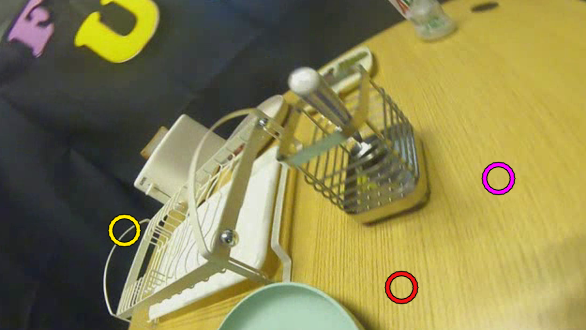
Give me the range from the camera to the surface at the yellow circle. 39 inches
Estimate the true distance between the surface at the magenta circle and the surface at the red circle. 5 inches
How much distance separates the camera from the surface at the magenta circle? 7 inches
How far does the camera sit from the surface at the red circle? 7 inches
